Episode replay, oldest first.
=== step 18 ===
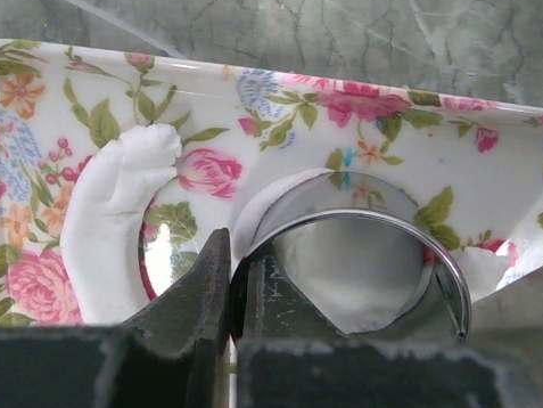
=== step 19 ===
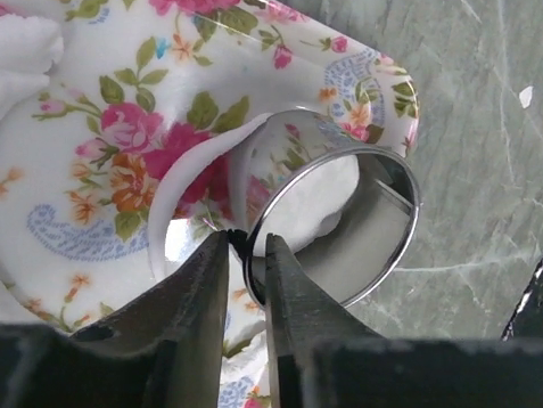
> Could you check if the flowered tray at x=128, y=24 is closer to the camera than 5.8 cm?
no
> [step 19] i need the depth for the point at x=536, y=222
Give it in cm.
26.1 cm
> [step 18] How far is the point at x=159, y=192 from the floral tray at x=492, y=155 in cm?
10.2 cm
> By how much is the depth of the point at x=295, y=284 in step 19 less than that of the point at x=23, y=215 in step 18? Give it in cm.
6.3 cm
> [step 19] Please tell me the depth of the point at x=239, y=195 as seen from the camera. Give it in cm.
14.7 cm
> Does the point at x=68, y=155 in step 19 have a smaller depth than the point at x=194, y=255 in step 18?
yes
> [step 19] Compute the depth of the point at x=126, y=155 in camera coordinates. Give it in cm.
14.7 cm
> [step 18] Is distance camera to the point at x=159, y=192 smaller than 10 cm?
no
